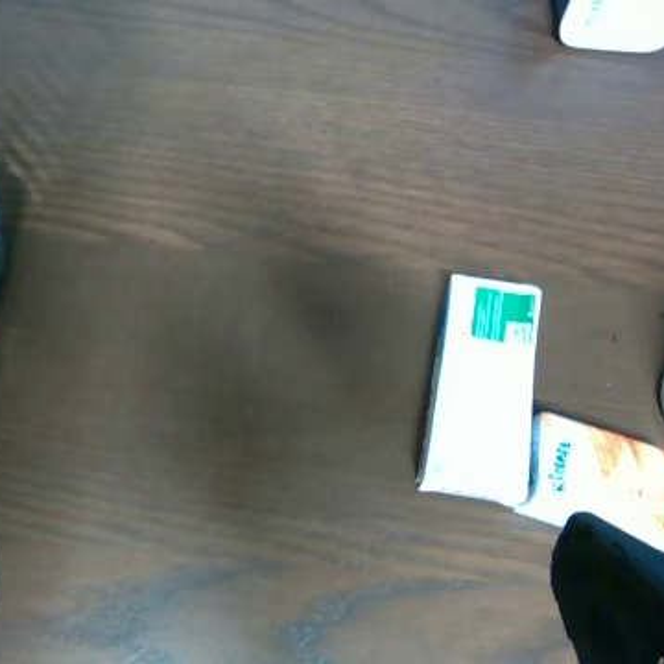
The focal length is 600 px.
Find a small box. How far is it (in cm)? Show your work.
Location: (474, 467)
Endpoints: (434, 383), (532, 397)
Apparent size = sqrt((532 - 434)**2 + (397 - 383)**2) = 99 px
True size ~ 5.1 cm
Depth = focal length * true size / apparent size = 600 * 5.1 / 99 = 30.9 cm
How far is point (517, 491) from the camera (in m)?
0.296
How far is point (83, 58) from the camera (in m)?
0.439
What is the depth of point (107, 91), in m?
0.426
